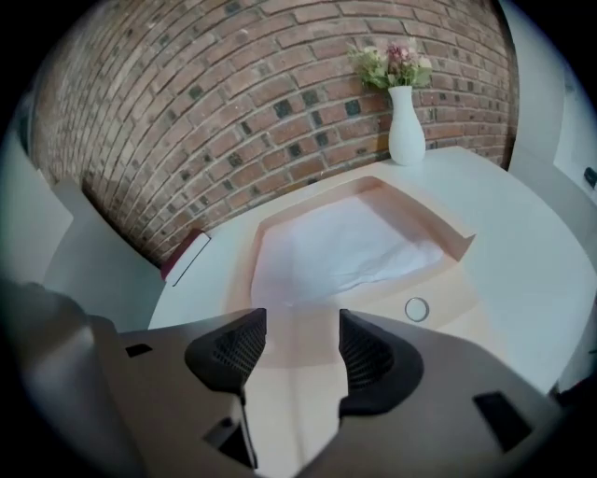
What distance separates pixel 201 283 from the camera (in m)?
0.329

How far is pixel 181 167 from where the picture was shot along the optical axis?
365 millimetres

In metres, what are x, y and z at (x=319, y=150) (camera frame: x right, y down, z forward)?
(0.054, -0.280, 0.388)

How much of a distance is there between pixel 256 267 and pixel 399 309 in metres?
0.250

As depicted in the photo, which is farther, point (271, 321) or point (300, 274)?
point (300, 274)

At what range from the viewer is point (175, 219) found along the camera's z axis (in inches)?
20.05

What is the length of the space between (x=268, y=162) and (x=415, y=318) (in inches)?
19.53

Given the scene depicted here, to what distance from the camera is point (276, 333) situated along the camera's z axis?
174mm

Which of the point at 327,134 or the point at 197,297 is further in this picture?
the point at 327,134

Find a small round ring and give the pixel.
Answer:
[416, 307]

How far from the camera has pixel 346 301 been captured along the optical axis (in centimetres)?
17.2

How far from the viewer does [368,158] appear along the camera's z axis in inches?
15.95

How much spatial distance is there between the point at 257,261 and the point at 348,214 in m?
0.211

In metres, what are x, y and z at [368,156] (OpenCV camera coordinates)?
(0.222, -0.285, 0.401)

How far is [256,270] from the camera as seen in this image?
10.67 inches

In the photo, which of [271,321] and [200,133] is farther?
[200,133]

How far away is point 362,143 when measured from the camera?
37.2cm

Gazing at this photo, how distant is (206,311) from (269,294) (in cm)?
17.0
